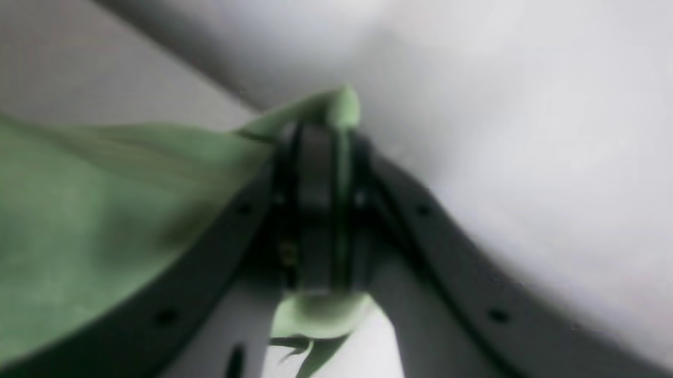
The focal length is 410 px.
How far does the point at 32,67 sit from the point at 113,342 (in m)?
0.638

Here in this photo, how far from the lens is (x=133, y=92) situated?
0.560 meters

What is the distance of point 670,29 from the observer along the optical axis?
0.350 metres

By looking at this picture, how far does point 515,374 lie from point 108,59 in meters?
0.663

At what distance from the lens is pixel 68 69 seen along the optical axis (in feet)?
1.798

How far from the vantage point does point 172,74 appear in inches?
23.42

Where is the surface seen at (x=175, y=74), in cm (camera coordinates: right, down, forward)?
(-24.0, -17.1, 59.6)

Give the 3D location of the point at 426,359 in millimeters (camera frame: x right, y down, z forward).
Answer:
(16, 31, 74)

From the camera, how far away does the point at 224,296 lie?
0.064m

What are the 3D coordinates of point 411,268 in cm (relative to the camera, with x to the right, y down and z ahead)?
(1.4, 1.5, 7.6)

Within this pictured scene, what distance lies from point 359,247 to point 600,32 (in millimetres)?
404

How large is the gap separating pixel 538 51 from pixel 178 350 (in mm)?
460

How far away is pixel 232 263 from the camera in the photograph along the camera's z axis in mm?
70

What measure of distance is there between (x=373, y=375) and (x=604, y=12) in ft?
1.451

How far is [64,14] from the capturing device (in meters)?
0.590

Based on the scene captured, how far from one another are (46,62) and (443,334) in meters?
0.662

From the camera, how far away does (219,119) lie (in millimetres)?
579

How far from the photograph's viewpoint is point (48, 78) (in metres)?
0.533
